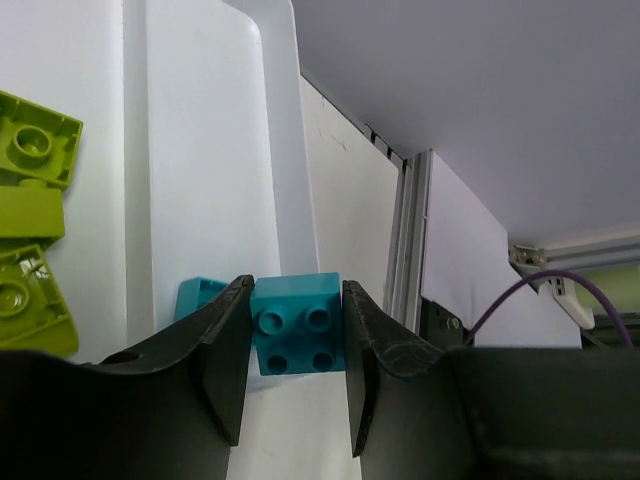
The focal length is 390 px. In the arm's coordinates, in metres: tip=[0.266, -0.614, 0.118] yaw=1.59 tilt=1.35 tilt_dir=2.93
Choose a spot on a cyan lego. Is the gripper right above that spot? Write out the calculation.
Cyan lego: at (296, 312)
Where the gripper would land: (298, 288)
Offset right in the picture: about -0.008 m
Offset up in the picture: about -0.012 m
Picture right, in the arm's axes = (cos(yaw), sin(yaw)) = (cos(1.59), sin(1.59)) = (-0.019, 1.000)
Picture up, in the arm's axes = (-sin(yaw), cos(yaw)) = (-1.000, -0.019)
Move = offset right * picture right + offset up * picture up = -0.008 * (-0.019, 1.000) + (-0.012) * (-1.000, -0.019) = (0.012, -0.008) m
Target = tip + move = (0.266, -0.614) + (0.012, -0.008) = (0.278, -0.622) m
Distance to move = sqrt(0.012^2 + (-0.008)^2) = 0.014 m
Lined up (within 0.02 m)? 0.014 < 0.02, so yes
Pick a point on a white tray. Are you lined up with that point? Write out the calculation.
White tray: at (183, 89)
Where the gripper would land: (298, 288)
Offset right in the picture: about -0.021 m
Offset up in the picture: about 0.136 m
Picture right, in the arm's axes = (cos(yaw), sin(yaw)) = (cos(1.59), sin(1.59)) = (-0.019, 1.000)
Picture up, in the arm's axes = (-sin(yaw), cos(yaw)) = (-1.000, -0.019)
Move = offset right * picture right + offset up * picture up = -0.021 * (-0.019, 1.000) + 0.136 * (-1.000, -0.019) = (-0.136, -0.024) m
Target = tip + move = (0.266, -0.614) + (-0.136, -0.024) = (0.130, -0.638) m
Distance to move = sqrt((-0.136)^2 + (-0.024)^2) = 0.138 m
Lined up (within 0.02 m)? 0.138 >= 0.02, so no
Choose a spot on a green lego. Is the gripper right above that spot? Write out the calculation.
Green lego: at (38, 137)
Where the gripper would land: (298, 288)
Offset right in the picture: about -0.085 m
Offset up in the picture: about 0.062 m
Picture right, in the arm's axes = (cos(yaw), sin(yaw)) = (cos(1.59), sin(1.59)) = (-0.019, 1.000)
Picture up, in the arm's axes = (-sin(yaw), cos(yaw)) = (-1.000, -0.019)
Move = offset right * picture right + offset up * picture up = -0.085 * (-0.019, 1.000) + 0.062 * (-1.000, -0.019) = (-0.060, -0.086) m
Target = tip + move = (0.266, -0.614) + (-0.060, -0.086) = (0.206, -0.700) m
Distance to move = sqrt((-0.060)^2 + (-0.086)^2) = 0.105 m
Lined up (within 0.02 m)? 0.105 >= 0.02, so no
